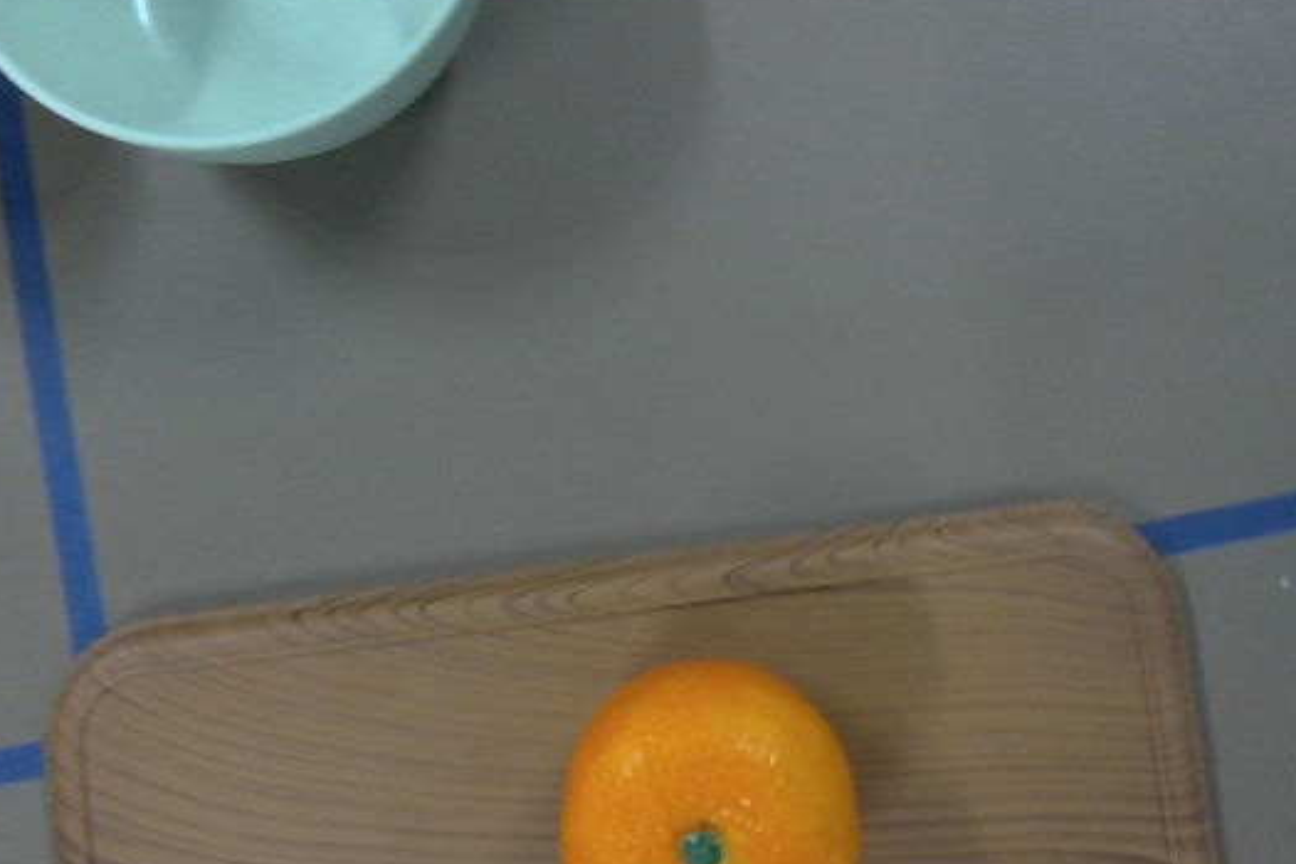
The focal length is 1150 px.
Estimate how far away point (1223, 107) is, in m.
0.310
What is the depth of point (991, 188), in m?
0.311
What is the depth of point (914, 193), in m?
0.311
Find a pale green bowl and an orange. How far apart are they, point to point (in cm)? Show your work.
Pale green bowl: pixel (198, 40), depth ≈ 30.7 cm
Orange: pixel (707, 798), depth ≈ 24.7 cm
Offset across the image ≈ 23.2 cm
Depth offset = 30.7 - 24.7 = 6.0 cm
Straight-line distance = √(offset across the image² + depth offset²) = √(23.2² + 6.0²) = 24.0 cm
